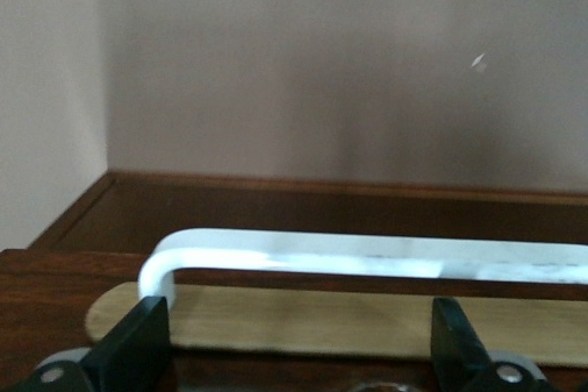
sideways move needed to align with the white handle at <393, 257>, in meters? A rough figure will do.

Just about 0.03m to the right.

